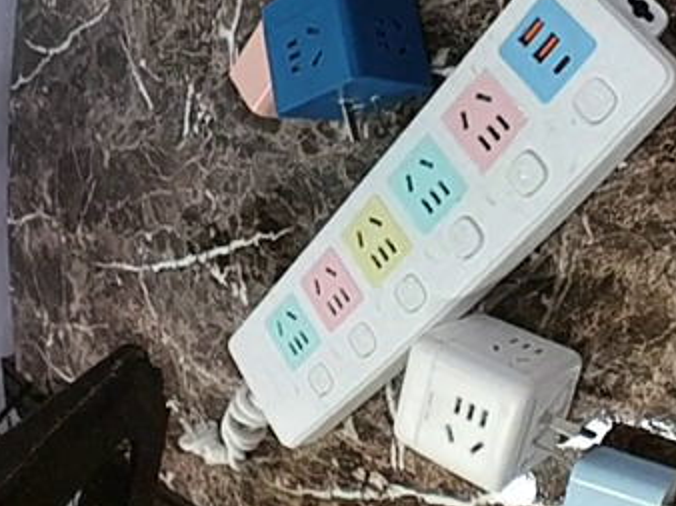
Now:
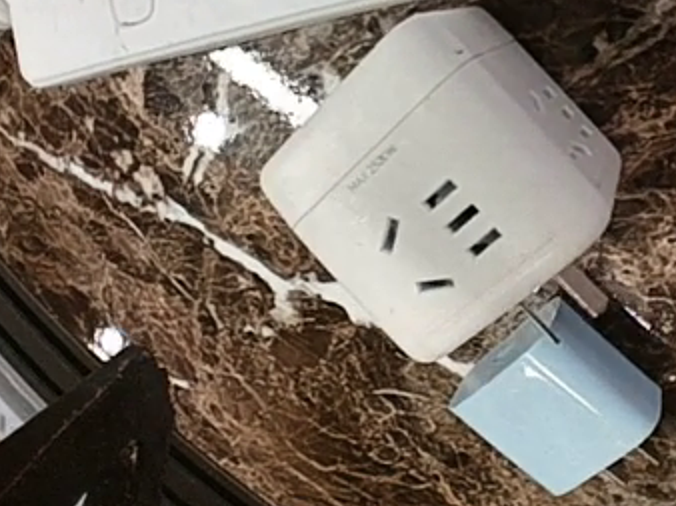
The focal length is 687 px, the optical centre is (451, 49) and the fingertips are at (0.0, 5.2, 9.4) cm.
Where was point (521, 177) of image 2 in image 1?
[485, 382]
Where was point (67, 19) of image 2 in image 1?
[293, 404]
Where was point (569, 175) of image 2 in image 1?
[508, 373]
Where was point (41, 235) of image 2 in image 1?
out of view
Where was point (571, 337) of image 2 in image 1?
[595, 458]
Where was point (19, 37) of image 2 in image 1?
[274, 427]
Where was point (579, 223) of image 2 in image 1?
[514, 392]
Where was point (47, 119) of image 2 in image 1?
[310, 470]
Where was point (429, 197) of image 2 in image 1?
[454, 409]
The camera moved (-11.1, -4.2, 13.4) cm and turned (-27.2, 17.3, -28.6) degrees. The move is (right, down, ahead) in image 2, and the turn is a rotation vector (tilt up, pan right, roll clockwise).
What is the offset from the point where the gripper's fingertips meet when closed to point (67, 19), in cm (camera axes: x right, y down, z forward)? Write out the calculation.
Match in image 1: (293, 404)
Lens distortion: too large to triangulate
Depth ≈ 19.0 cm
Right of the camera ≈ -11.9 cm
Down from the camera ≈ -0.9 cm
Offset = (right, down, depth) - fingertips = (-11.9, -0.9, 19.0) - (0.0, 5.2, 9.4) = (-11.9, -6.1, 9.6) cm
Between the fingers? no
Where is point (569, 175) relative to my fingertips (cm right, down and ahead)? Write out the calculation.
Match in image 1: (508, 373)
Lens distortion: large, but it mostly cancels out here
Corrected for the turn = (508, 373) rotated by (27.2, -17.3, 28.6) degrees = (230, -20)
Disparity in x = 230 - 569 = -339 px
Pixels from centre = 230 - 451 = -221 px
Depth = (focal length * move right - pixels from centre * move ahead) / disparity = (687 * (-11.1) - (-221) * 13.4) / (-339) = (-7625.7 - (-2961.4)) / (-339) = -4664.3 / (-339) = 13.8 cm
Right of the camera = (x - centre x) * depth / focal length = (569 - 451) * 13.8 / 687 = 2.4 cm
Down from the camera = (y - centre y) * depth / focal length = (175 - 49) * 13.8 / 687 = 2.5 cm
Offset = (right, down, depth) - fingertips = (2.4, 2.5, 13.8) - (0.0, 5.2, 9.4) = (2.4, -2.7, 4.4) cm
Between the fingers? no
